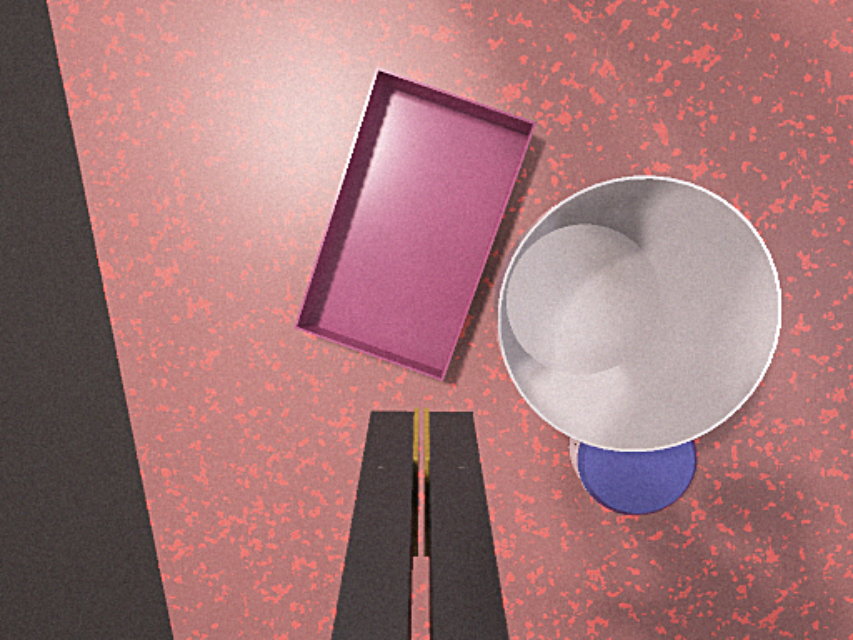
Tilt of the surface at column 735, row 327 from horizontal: 87 degrees
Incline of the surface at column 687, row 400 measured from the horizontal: 87 degrees
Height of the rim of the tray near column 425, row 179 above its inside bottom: 3 centimeters
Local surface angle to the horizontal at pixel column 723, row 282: 86 degrees
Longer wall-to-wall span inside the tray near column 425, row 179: 19 centimeters
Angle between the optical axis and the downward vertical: 7 degrees
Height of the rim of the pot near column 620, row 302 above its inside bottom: 12 centimeters
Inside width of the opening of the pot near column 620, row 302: 14 centimeters
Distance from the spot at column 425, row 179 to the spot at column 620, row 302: 17 centimeters
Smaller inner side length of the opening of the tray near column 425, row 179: 11 centimeters
